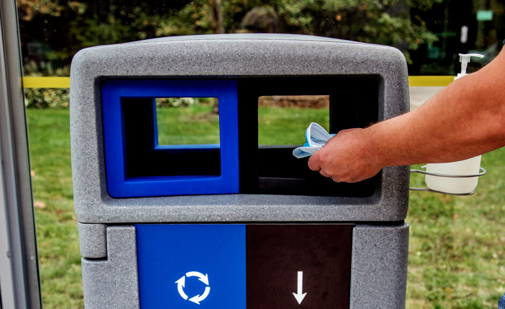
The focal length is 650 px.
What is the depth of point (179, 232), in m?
1.10
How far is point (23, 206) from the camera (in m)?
1.46
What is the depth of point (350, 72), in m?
1.05
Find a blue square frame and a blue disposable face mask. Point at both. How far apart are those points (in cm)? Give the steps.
Blue square frame: pixel (169, 182), depth ≈ 111.5 cm
Blue disposable face mask: pixel (312, 141), depth ≈ 109.5 cm
Gap across the image ≈ 25.5 cm
Depth gap = 111.5 - 109.5 = 2.0 cm
Total distance = sqrt(gap across the image^2 + depth gap^2) = sqrt(25.5^2 + 2.0^2) = 25.6 cm
